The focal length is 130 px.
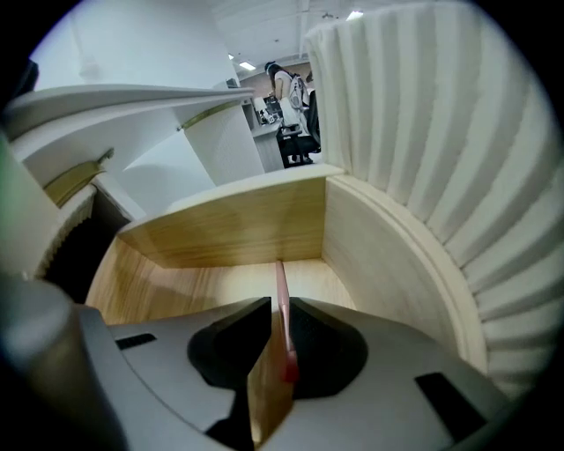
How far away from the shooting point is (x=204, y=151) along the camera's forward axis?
468 millimetres

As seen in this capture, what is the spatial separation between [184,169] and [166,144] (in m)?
0.183

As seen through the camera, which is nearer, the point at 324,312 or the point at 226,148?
the point at 324,312

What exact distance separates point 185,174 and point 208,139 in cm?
37.5

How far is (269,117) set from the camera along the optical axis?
1385mm

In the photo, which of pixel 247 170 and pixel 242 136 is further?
pixel 247 170

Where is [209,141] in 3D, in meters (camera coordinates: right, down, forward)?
(-0.277, -0.353, 0.433)

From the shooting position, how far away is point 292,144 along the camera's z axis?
1.311 meters

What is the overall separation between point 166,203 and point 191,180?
0.243m

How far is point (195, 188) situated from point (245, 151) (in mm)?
445

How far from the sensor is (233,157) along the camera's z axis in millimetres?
525

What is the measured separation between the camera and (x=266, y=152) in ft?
4.221

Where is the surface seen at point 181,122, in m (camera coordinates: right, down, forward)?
(-0.370, -0.411, 0.356)

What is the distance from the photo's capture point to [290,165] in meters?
1.802

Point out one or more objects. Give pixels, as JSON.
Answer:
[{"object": "thin pink stick", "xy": [282, 287]}]

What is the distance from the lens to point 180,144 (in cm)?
60.0

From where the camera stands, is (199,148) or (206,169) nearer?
(199,148)

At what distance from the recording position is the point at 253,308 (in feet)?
0.287
